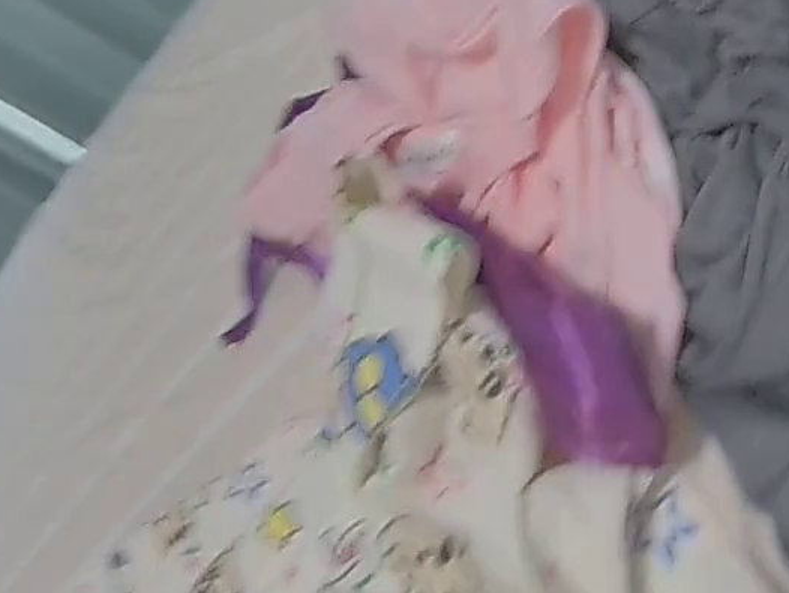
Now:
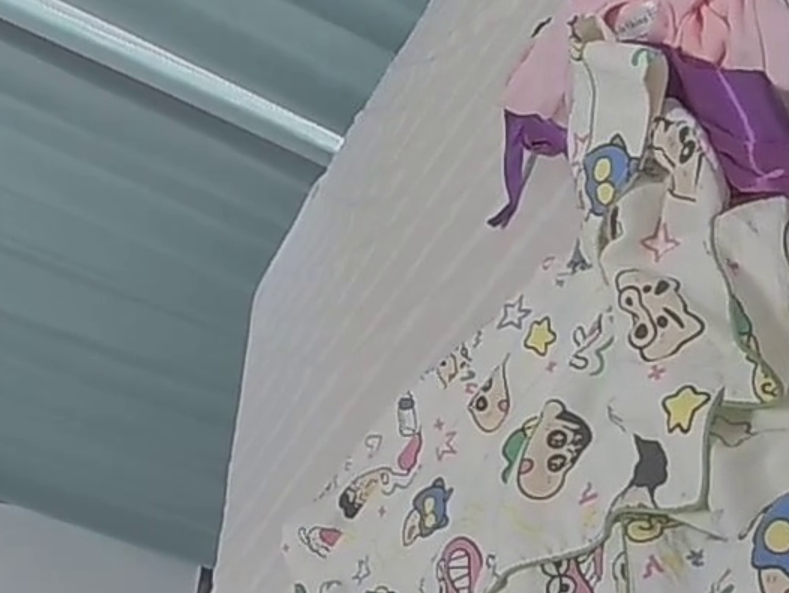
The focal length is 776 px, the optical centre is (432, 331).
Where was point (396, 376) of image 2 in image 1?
[110, 506]
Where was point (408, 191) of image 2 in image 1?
[136, 256]
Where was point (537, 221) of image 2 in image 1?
[279, 353]
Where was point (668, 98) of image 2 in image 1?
[470, 298]
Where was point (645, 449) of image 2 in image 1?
out of view
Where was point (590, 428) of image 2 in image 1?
out of view
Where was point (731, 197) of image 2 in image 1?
[550, 459]
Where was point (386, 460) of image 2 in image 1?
out of view
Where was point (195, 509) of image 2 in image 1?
out of view
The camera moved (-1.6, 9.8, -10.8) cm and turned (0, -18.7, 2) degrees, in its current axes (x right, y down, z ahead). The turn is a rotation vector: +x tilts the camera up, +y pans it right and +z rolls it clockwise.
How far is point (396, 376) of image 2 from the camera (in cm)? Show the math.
In image 1: (110, 506)
Lens distortion: too large to triangulate
Estimated depth ≈ 71.5 cm
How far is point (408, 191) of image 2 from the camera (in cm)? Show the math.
In image 1: (136, 256)
Lens distortion: too large to triangulate
Estimated depth ≈ 91.6 cm
